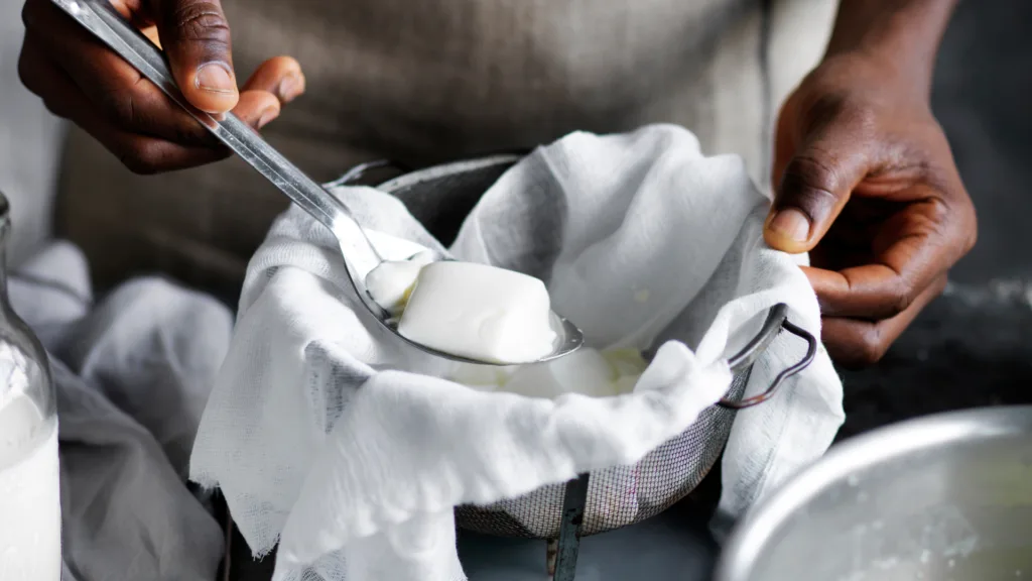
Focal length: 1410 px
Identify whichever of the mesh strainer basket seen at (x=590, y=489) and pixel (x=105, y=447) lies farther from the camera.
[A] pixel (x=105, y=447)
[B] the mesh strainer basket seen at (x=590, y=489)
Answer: A
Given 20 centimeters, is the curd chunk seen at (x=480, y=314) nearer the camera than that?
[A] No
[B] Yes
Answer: A
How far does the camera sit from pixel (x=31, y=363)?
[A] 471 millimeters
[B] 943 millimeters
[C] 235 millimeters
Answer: A
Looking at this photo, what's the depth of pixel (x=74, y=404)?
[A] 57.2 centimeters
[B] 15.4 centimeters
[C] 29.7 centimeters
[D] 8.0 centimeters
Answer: A
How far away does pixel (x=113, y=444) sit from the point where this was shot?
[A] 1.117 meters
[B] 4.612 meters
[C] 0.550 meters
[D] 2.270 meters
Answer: C
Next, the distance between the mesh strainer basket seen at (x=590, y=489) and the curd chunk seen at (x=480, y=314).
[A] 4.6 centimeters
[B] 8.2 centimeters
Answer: B
